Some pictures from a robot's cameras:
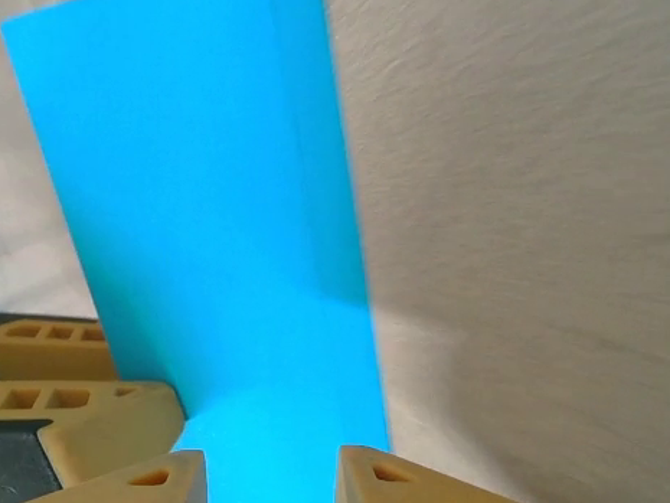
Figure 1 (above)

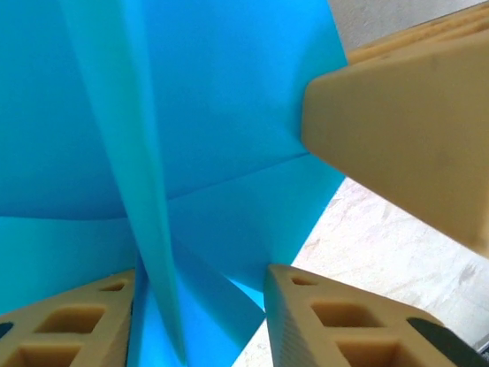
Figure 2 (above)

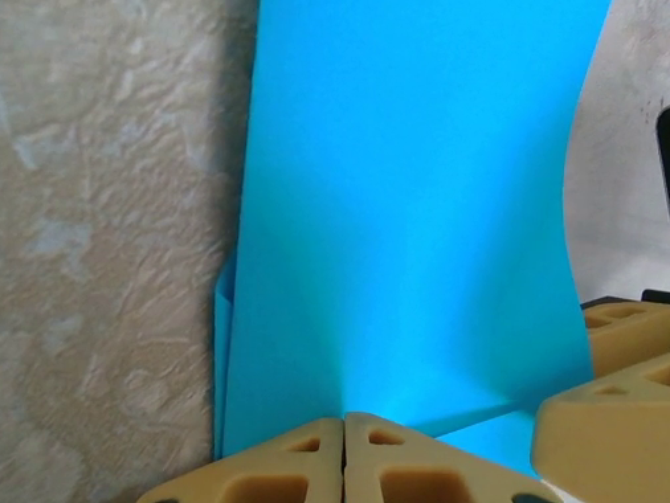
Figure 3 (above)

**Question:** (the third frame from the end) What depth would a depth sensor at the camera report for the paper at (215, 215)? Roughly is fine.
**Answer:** About 12cm

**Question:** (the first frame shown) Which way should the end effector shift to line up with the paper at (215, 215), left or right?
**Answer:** Left

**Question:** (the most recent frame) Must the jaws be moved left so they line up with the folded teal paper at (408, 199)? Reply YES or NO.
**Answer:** NO

